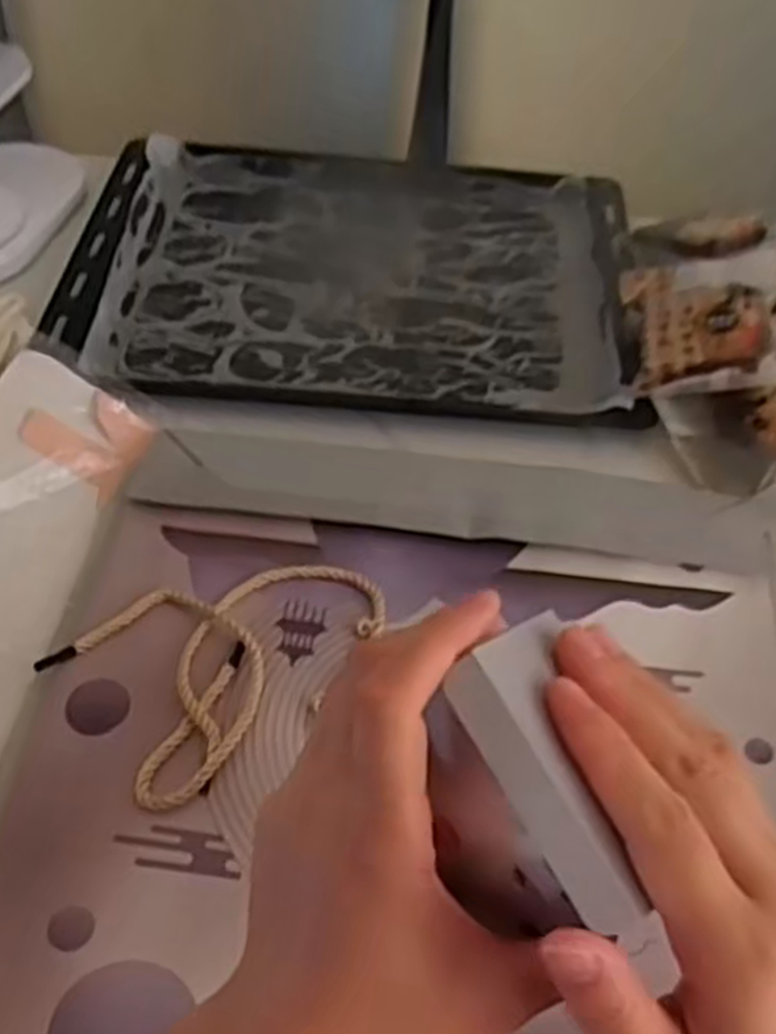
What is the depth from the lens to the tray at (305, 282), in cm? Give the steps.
Edge pixels: (44, 305), (635, 348)
True span across the view ≈ 42.7 cm
Span in the image = √((635 − 44)² + (348 − 305)²) = 593 px
Focal length ≈ 970 px
Distance from the camera = focal length × true span / span in the image = 970 × 42.7 / 593 = 69.8 cm
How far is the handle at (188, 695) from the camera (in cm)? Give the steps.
Edge pixels: (132, 789), (385, 598)
True span across the view ≈ 15.4 cm
Span in the image = √((385 − 132)² + (789 − 598)²) = 317 px
Distance from the camera = focal length × true span / span in the image = 970 × 15.4 / 317 = 47.1 cm
